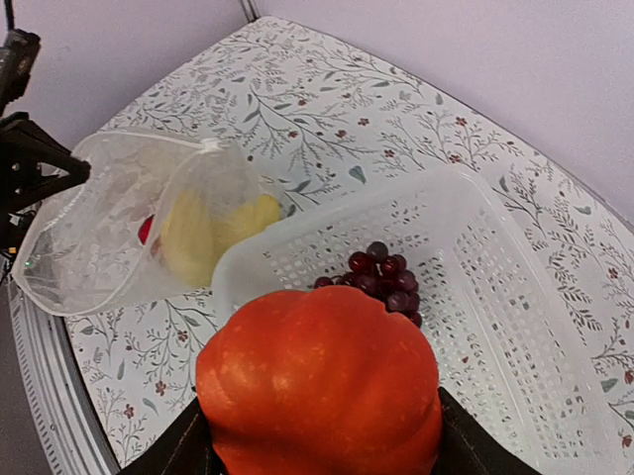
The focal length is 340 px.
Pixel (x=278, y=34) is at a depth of 67 centimeters.
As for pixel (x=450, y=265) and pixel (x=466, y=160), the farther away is pixel (x=466, y=160).
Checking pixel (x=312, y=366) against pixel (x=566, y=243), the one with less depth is pixel (x=312, y=366).
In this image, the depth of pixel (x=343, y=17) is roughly 55 centimeters.
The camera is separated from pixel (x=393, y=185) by 29 centimeters.
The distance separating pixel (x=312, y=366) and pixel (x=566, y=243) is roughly 40 centimeters.
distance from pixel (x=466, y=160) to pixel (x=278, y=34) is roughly 52 centimeters
